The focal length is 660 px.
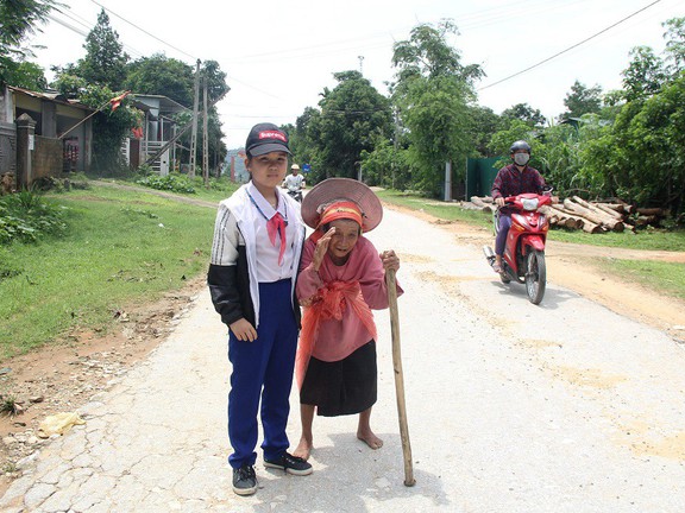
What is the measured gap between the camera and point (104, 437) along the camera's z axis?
4054 millimetres

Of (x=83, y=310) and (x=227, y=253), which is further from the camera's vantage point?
(x=83, y=310)

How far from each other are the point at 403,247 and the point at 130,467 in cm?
1003

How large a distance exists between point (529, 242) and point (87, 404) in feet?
18.7

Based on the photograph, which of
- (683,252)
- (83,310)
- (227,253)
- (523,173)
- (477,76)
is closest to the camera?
(227,253)

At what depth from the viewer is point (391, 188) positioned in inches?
1766

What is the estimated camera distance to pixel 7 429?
424cm

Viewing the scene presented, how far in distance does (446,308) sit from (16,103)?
22.2m

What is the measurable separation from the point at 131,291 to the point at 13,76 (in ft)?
21.8

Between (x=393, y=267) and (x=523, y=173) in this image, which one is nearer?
(x=393, y=267)

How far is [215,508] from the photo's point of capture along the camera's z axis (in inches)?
126

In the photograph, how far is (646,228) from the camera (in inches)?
669

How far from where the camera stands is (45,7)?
42.3 ft

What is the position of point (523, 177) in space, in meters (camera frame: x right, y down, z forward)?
(2.52, -1.10, 9.11)

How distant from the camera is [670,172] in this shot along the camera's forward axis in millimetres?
16752

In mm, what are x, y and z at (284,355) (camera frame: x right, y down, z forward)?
(-313, 538, 3559)

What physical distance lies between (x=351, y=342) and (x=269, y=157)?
44.1 inches

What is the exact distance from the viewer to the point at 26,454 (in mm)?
3873

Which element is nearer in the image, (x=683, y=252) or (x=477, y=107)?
(x=683, y=252)

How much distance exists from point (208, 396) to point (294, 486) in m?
1.60

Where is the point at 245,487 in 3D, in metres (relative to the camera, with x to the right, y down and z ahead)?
(-0.49, 1.18, 3.35)

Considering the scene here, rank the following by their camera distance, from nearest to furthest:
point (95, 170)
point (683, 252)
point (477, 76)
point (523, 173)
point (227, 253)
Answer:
point (227, 253) → point (523, 173) → point (683, 252) → point (95, 170) → point (477, 76)

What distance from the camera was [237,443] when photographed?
3410 millimetres
